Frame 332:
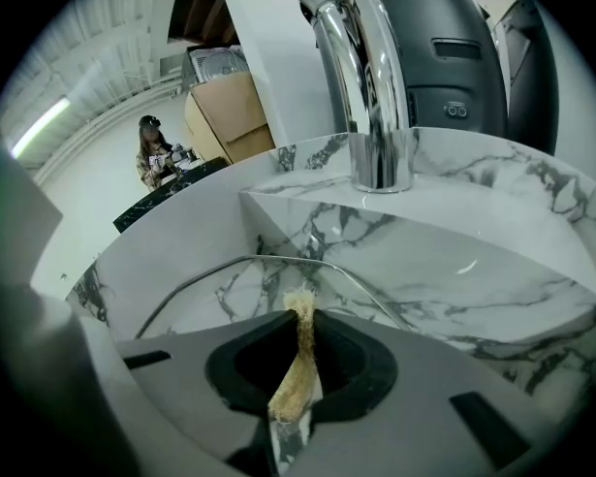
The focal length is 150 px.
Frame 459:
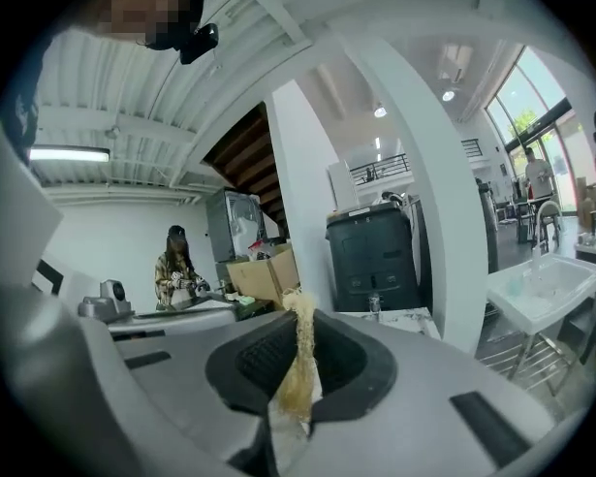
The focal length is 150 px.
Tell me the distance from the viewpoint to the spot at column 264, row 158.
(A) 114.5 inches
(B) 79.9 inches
B
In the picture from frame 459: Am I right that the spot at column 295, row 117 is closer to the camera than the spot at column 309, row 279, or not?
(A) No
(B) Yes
A
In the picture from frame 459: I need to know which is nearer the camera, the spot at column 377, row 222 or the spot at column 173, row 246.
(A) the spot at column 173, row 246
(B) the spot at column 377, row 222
B
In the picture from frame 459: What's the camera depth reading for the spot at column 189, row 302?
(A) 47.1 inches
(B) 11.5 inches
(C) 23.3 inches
A
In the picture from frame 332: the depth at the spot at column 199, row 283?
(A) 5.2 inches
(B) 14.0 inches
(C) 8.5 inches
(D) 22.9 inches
C
